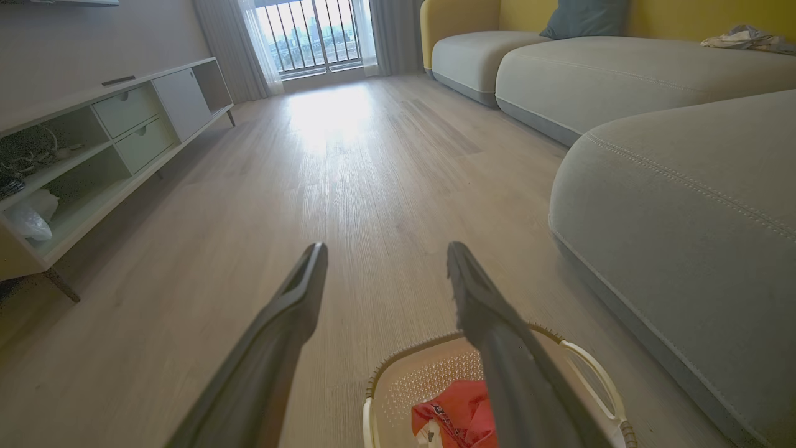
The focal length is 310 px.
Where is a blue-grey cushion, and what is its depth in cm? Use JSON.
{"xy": [584, 17], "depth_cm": 143.3}
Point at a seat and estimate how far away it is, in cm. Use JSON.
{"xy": [468, 53], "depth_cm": 184.7}
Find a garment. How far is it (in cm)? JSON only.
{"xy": [460, 409], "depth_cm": 40.6}
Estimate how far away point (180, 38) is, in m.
2.286
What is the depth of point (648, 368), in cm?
51.5
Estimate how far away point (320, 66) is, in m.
3.216
